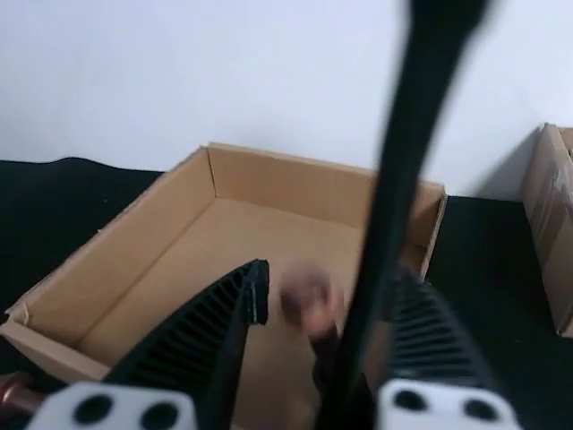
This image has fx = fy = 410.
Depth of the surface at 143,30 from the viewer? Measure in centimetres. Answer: I'd say 26.4 centimetres.
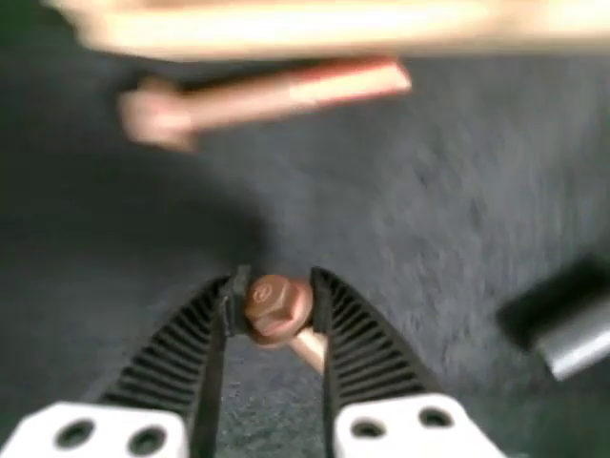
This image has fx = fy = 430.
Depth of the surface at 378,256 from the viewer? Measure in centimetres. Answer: I'd say 12.4 centimetres.
